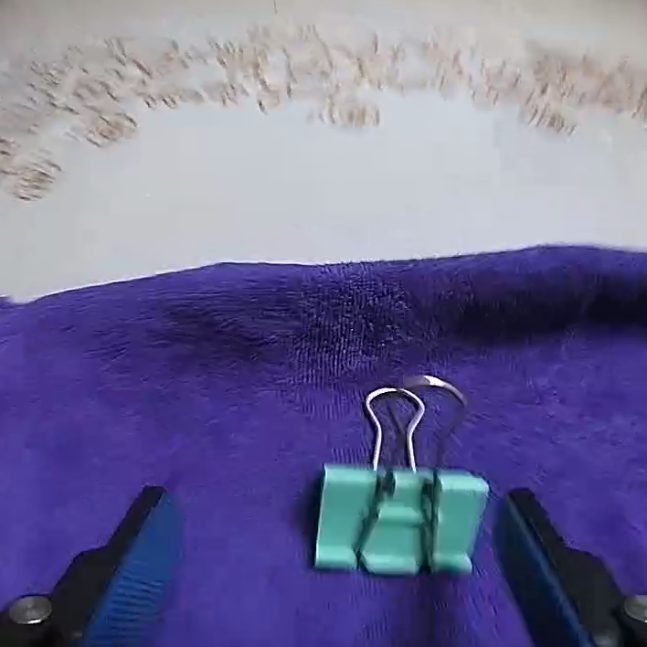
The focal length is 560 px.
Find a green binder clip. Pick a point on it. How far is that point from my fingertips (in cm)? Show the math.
Where the fingertips would meet: at (335, 500), depth: about 13.1 cm
Green binder clip: at (408, 519), depth: about 13.6 cm
Ahead = object depth - fingertip depth = 13.6 - 13.1 = 0.5 cm
Right of the fingertips: about 1.8 cm
Down from the fingertips: about 0.7 cm
Distance = sqrt(ahead^2 + right^2 + down^2) = sqrt(0.5^2 + 1.8^2 + 0.7^2) = 2.0 cm
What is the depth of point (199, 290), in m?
0.146
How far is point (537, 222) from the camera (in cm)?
22.6
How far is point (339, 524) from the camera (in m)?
0.136
